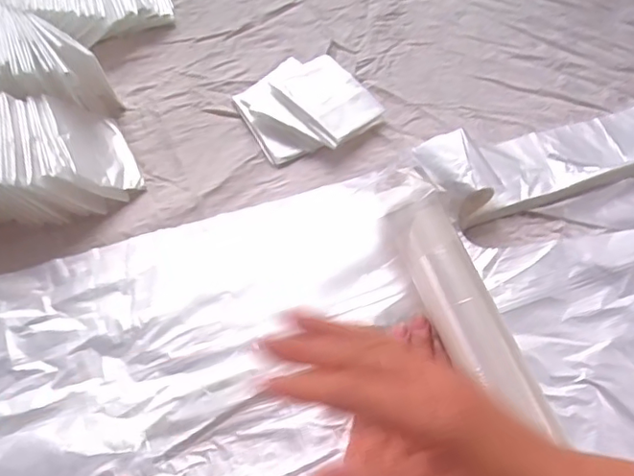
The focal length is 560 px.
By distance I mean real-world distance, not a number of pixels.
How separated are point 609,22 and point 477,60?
15.3cm

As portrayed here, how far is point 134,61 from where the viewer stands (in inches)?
20.28

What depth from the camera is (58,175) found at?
38.5 cm

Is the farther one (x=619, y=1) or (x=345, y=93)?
(x=619, y=1)

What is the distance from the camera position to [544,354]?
0.358 metres

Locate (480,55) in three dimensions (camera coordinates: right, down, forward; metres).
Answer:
(0.155, -0.174, 0.533)

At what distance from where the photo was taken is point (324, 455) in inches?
12.63

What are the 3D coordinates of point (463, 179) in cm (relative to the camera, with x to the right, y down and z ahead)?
(10.7, -4.2, 40.7)

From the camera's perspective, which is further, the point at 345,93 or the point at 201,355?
the point at 345,93

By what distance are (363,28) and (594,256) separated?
1.002 ft

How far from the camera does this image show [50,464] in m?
0.308

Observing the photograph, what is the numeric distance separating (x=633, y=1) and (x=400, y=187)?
39.5 cm

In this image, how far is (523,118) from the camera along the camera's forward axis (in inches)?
19.02

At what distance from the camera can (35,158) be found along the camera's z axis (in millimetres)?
387

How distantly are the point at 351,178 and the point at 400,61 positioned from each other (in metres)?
0.150

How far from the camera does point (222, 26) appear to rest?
21.69 inches

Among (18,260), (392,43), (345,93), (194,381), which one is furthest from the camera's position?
(392,43)

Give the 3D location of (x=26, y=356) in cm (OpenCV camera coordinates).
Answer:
(-18.2, 7.4, 35.0)

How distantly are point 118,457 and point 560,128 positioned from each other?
0.415 m

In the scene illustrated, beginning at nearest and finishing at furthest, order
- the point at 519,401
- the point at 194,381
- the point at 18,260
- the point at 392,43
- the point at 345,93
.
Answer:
the point at 519,401 < the point at 194,381 < the point at 18,260 < the point at 345,93 < the point at 392,43

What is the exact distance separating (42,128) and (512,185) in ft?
1.153

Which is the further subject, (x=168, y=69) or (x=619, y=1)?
(x=619, y=1)

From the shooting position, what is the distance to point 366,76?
1.694ft
